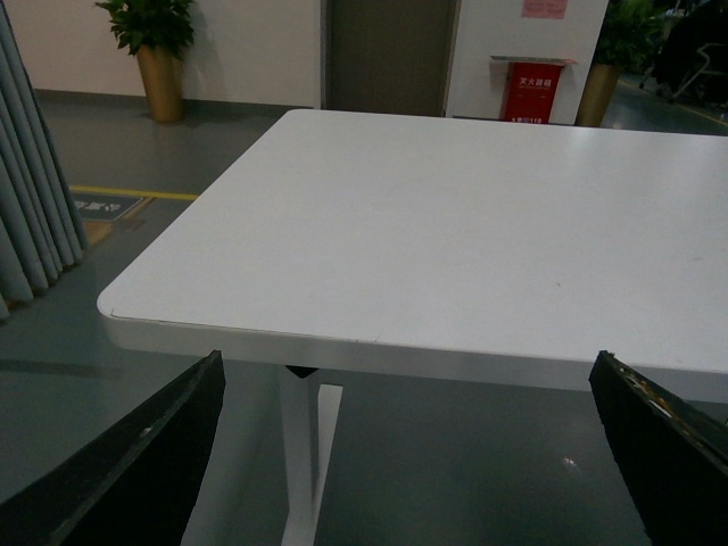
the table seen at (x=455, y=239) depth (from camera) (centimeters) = 39.8
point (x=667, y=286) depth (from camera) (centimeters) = 34.7
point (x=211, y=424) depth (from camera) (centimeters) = 9.4
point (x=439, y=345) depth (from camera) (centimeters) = 27.2
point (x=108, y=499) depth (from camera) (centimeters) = 6.2
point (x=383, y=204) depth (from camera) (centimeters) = 46.2
